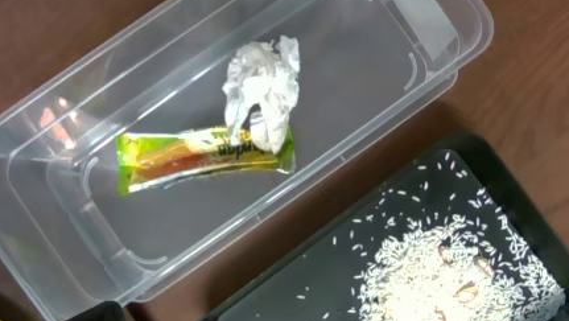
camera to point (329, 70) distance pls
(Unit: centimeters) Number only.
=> 35.6
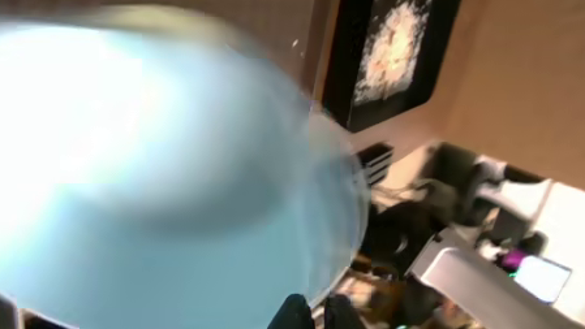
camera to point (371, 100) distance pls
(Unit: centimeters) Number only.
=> 59.4
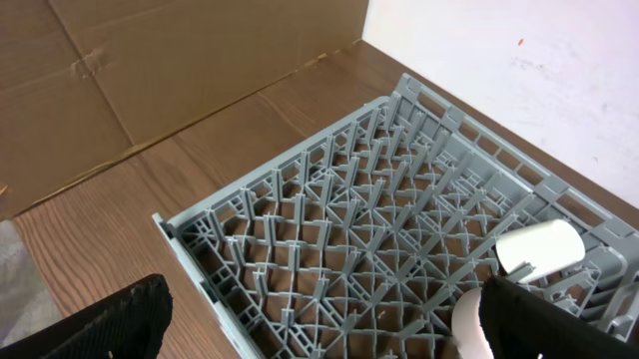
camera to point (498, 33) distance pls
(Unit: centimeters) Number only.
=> 60.9
